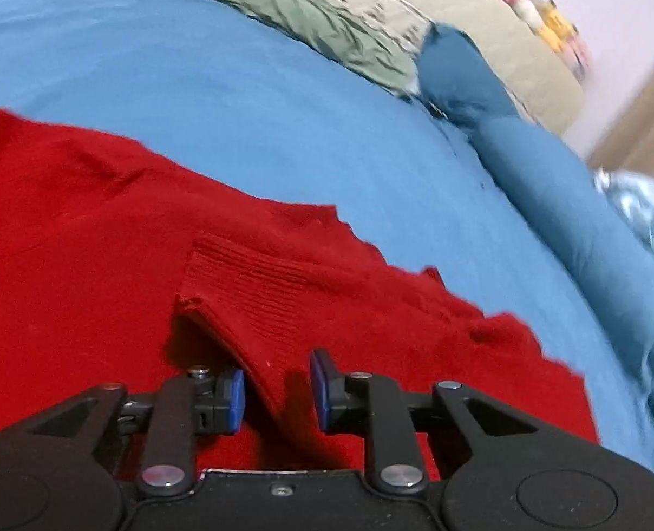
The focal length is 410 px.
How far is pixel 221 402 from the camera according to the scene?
105 mm

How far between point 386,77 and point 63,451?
1.120 m

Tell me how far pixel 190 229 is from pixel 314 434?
0.335 feet

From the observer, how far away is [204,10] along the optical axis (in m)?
0.656

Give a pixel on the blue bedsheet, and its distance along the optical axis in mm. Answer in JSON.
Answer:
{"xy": [125, 44], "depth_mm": 329}

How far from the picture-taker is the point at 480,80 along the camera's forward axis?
1252mm

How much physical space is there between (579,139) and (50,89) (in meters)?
1.859

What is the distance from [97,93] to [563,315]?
1.984 ft

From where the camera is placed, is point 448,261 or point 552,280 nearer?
point 448,261

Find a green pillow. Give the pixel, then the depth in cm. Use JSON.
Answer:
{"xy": [314, 23], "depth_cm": 92.8}

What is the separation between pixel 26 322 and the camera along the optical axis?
0.109 metres

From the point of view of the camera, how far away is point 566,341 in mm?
446

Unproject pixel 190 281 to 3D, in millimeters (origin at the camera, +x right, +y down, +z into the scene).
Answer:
(-52, 6, 150)

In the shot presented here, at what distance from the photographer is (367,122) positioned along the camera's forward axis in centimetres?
61.4

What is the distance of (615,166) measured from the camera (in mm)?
1139

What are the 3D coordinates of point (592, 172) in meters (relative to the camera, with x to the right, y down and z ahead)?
(0.761, -0.260, 0.943)

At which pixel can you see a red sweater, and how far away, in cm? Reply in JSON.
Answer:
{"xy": [17, 244], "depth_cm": 12.3}

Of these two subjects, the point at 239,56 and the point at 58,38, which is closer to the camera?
the point at 58,38

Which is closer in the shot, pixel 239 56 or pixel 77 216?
pixel 77 216

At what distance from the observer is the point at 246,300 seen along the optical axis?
0.157 m
